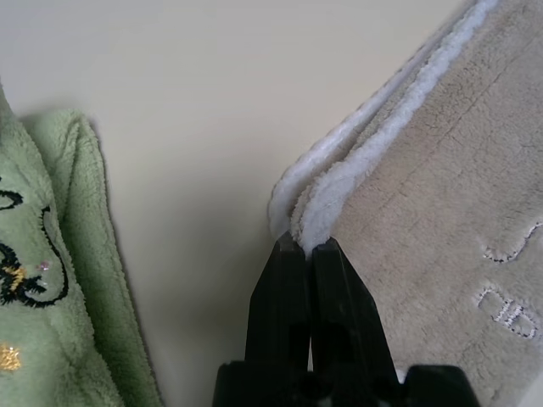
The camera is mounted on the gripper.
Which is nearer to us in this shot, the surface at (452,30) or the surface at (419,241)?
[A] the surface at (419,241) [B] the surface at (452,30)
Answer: [A]
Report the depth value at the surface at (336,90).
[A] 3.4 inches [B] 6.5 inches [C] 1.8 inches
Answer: [B]
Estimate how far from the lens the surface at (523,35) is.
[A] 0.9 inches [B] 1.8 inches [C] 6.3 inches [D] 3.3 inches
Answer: [C]
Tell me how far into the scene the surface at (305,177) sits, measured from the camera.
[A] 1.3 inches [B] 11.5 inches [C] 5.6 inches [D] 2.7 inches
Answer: [C]
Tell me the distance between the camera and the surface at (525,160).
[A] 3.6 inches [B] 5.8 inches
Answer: [B]
